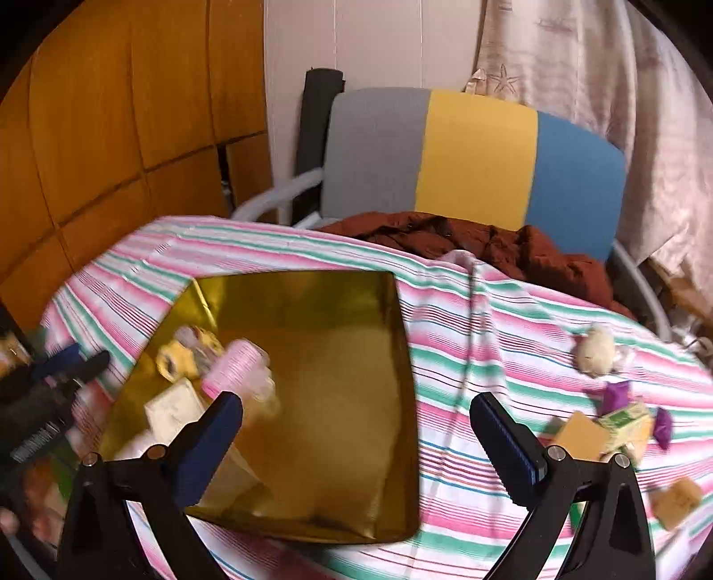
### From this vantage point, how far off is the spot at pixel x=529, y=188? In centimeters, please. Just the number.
68.6

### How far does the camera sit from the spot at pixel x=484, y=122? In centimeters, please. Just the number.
65.7

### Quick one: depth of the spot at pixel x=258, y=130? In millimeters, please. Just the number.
1132

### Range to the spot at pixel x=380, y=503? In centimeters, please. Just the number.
18.1

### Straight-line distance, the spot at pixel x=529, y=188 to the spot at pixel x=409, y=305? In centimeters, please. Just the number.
69.7

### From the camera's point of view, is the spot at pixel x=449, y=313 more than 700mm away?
No

